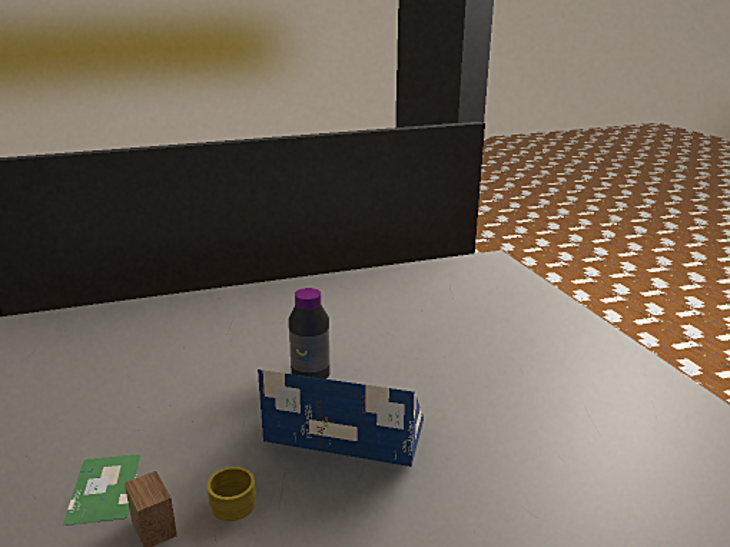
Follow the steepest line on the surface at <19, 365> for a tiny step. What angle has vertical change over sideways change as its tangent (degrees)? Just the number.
0
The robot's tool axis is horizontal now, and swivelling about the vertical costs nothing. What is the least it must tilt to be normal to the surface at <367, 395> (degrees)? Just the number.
0
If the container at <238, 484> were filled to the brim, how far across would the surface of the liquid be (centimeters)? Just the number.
3.6
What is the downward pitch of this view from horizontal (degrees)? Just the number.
24
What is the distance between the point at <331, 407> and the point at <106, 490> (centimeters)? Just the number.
22.0
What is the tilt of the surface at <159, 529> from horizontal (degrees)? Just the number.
90
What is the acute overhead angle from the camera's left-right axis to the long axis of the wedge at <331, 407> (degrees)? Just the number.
13
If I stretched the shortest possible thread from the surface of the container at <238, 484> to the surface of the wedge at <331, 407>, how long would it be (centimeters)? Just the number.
6.9
